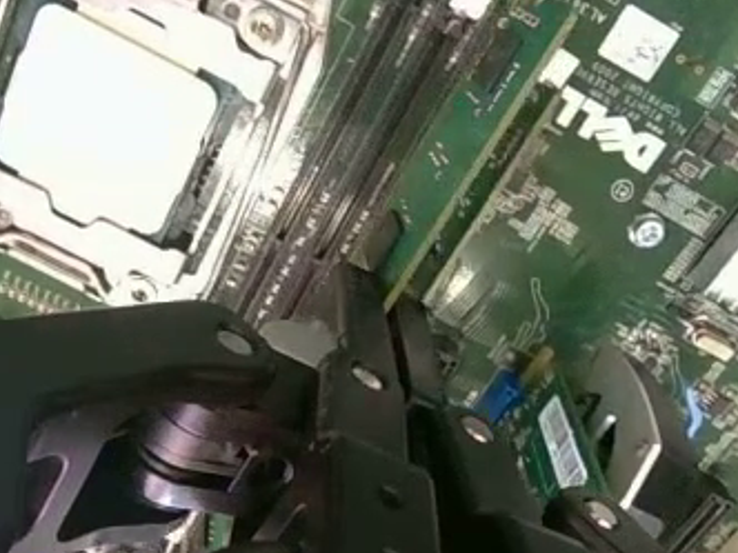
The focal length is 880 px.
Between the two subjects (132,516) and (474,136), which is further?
(474,136)

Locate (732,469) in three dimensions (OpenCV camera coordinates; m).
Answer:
(0.095, 0.051, 0.233)

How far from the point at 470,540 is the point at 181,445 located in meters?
0.04

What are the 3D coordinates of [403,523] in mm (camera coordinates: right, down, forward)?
(4, 26, 90)

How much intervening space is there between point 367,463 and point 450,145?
0.299 ft

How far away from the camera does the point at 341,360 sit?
127 millimetres

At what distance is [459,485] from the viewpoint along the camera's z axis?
0.377 ft

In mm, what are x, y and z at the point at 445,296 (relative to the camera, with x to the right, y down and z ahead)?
(18, 5, 218)

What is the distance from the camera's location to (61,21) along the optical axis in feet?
0.62

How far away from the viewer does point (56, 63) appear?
0.631ft

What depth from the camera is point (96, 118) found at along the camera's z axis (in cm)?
19.6

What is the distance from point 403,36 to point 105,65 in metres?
0.06

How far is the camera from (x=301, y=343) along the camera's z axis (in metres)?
0.14

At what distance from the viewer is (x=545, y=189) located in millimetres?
207

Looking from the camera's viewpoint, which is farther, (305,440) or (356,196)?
(356,196)

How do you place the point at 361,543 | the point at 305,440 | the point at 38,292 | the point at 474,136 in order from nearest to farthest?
the point at 361,543, the point at 305,440, the point at 474,136, the point at 38,292

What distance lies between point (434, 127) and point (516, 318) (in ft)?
0.19

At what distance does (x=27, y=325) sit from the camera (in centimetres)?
9.7

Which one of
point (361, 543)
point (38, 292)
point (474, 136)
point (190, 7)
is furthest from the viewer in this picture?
point (38, 292)

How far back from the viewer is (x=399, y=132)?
201 millimetres

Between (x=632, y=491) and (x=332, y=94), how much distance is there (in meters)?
0.10

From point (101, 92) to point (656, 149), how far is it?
123mm
